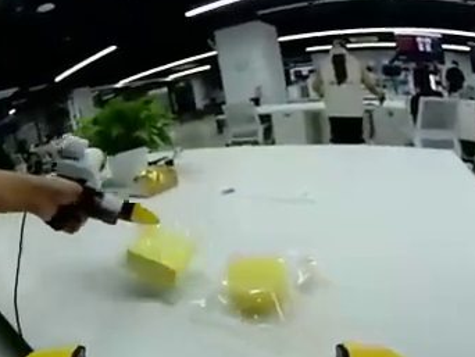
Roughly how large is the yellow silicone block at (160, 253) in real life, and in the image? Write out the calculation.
Physical size ≈ 8.9 cm
Edge pixels: (142, 279), (176, 232)
Size in pixels = √((176 - 142)² + (279 - 232)²) = 58 px
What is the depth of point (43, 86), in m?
4.574
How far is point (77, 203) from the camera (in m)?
0.420
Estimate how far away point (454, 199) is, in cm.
48.2
